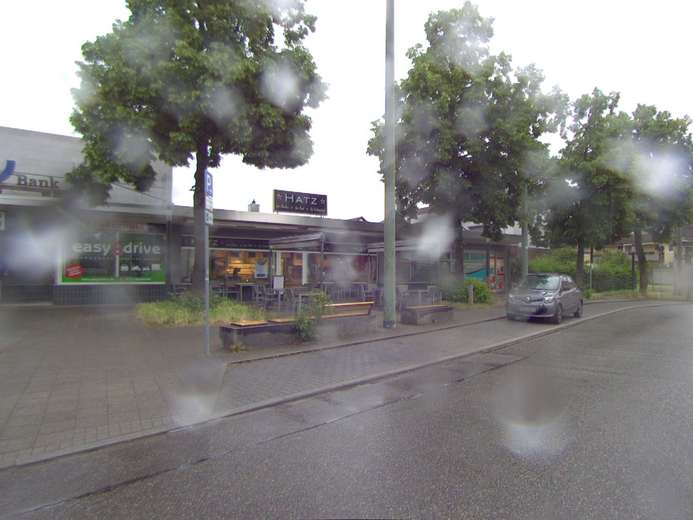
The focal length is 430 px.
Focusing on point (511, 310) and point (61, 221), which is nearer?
point (511, 310)

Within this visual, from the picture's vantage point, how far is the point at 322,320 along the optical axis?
31.2ft

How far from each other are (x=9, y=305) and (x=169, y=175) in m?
7.27

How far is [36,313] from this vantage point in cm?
1327

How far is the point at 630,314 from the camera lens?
1474 centimetres

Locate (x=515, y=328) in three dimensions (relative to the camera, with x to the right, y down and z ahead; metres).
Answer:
(4.56, 1.78, 11.30)

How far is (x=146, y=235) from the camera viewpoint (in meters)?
22.8

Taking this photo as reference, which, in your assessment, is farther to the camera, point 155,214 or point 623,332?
point 155,214

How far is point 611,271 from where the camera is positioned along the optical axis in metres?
34.8

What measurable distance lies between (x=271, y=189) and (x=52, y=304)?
9587 mm

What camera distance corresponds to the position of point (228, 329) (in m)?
8.09

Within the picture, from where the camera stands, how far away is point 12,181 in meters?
15.2

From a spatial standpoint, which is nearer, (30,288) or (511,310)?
(511,310)

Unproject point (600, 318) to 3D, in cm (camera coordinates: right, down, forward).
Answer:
(818, 182, 1341)

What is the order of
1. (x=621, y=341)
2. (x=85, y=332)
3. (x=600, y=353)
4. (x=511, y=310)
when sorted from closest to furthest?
(x=600, y=353)
(x=621, y=341)
(x=85, y=332)
(x=511, y=310)

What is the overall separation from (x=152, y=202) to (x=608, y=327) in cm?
1647

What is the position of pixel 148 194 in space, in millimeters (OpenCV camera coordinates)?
(-8221, -2618, 18166)

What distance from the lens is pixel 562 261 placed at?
33883mm

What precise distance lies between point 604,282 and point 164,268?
3322cm

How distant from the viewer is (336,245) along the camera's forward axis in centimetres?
2301

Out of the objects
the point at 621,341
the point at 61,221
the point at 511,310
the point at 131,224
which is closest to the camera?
the point at 621,341

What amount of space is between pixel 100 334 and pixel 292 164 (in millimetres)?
7140

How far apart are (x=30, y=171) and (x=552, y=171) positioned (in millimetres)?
23702
